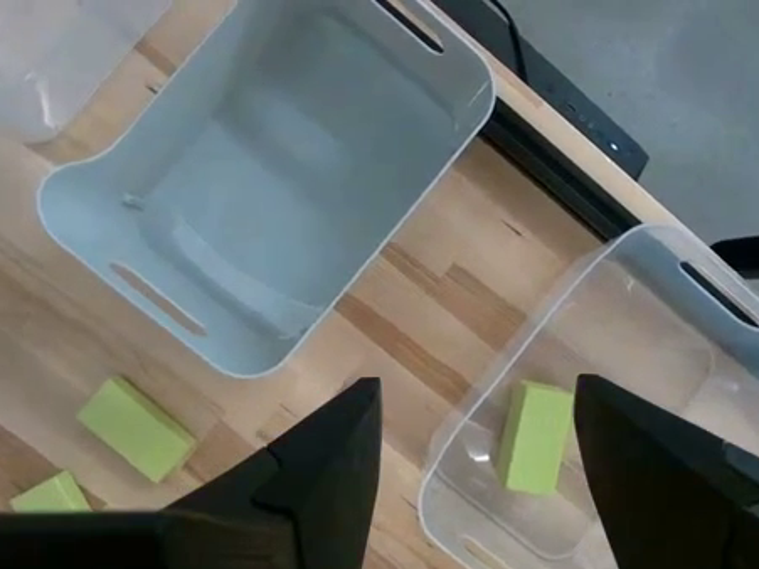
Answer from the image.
Advance the TCP 20 inches along its approach direction: would it remain short of the lime green block seen at (x=123, y=418)? no
Q: lateral offset of the lime green block seen at (x=123, y=418) from the end effector's fingertips. Report lengths in inches. left by 7.7 inches
